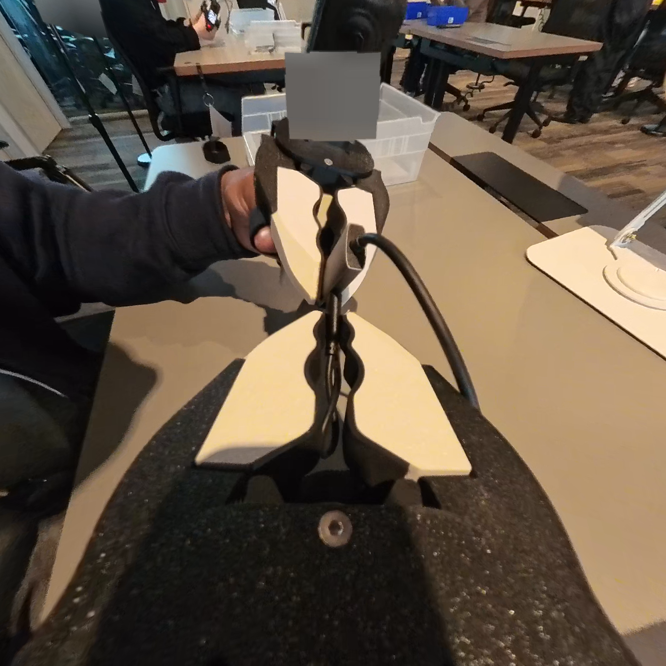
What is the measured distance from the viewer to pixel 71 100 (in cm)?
331.4

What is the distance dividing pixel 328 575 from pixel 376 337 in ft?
0.252

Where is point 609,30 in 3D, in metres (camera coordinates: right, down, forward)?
(2.357, -2.578, 2.377)

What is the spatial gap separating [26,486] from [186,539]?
24.8 cm

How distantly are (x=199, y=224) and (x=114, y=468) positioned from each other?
219mm

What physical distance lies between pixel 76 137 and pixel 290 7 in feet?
12.237

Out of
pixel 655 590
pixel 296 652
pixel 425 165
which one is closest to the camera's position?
pixel 296 652

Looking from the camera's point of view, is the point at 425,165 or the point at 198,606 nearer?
the point at 198,606

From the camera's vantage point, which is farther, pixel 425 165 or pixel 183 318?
pixel 425 165

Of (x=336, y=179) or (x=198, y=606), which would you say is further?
(x=336, y=179)

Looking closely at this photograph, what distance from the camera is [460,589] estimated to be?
0.044 metres

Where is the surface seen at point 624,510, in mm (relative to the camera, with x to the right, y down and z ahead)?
(209, 128, 200)

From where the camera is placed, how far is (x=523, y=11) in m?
3.941

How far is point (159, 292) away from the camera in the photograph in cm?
33.0

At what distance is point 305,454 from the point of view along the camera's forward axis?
70 mm

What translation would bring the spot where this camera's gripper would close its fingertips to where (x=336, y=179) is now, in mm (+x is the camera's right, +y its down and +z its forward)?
(2, -98, 49)

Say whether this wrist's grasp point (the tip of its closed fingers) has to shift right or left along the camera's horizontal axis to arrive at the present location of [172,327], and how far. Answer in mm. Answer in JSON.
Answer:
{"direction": "left", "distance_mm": 179}

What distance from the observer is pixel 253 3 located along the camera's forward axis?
2.428 meters

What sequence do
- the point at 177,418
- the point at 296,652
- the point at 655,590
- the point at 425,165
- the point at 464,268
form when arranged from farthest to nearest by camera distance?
1. the point at 425,165
2. the point at 464,268
3. the point at 655,590
4. the point at 177,418
5. the point at 296,652

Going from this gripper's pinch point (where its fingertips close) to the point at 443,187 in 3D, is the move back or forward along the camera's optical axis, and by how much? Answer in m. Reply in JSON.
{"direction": "forward", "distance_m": 0.356}

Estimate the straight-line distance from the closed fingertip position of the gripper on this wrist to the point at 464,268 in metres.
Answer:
0.290

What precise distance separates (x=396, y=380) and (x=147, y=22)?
2.267 meters

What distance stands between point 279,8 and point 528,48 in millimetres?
1527

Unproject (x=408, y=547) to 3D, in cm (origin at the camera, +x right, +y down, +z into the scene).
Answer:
(1.3, 3.7, 4.8)

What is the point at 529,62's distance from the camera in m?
1.860

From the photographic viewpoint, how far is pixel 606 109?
3.161 m

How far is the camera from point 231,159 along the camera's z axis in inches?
23.22
